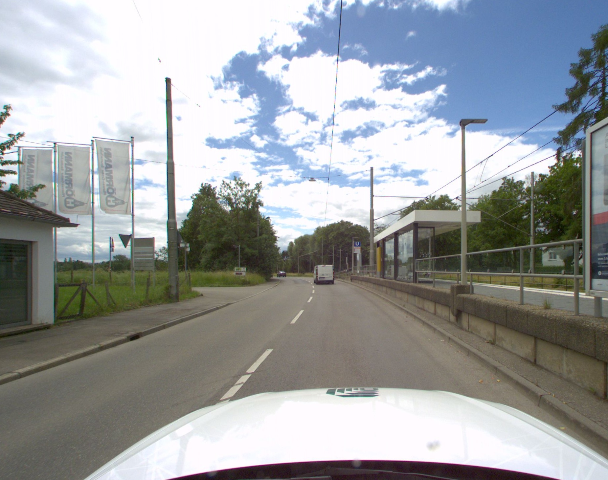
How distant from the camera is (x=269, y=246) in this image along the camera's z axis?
138 feet

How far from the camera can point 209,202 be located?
3879cm

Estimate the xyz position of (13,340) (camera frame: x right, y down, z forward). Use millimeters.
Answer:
(-6051, 2148, 7551)

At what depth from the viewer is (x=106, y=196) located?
15.1 metres

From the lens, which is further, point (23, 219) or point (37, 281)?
point (37, 281)

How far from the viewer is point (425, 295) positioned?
930 cm

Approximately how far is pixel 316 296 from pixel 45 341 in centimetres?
1250

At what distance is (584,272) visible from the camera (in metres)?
3.16

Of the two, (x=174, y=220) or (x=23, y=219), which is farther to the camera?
(x=174, y=220)

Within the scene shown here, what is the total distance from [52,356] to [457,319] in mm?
8161

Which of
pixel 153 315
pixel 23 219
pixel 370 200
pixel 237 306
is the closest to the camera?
pixel 23 219

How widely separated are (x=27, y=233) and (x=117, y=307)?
3848mm

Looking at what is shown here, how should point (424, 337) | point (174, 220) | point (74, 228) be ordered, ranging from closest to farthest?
point (424, 337), point (74, 228), point (174, 220)

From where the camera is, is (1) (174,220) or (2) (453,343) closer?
(2) (453,343)

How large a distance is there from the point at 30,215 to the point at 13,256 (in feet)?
4.09

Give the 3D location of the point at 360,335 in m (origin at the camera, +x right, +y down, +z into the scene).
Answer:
(1.33, 2.18, 7.12)

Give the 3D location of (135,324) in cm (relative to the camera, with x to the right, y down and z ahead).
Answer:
(-457, 235, 943)

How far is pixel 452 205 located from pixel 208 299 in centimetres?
4387

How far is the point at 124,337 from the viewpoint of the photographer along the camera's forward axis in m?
7.95

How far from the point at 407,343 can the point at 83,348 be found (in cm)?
648

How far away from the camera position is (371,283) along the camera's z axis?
22799mm

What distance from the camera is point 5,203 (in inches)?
333

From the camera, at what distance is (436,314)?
855 centimetres
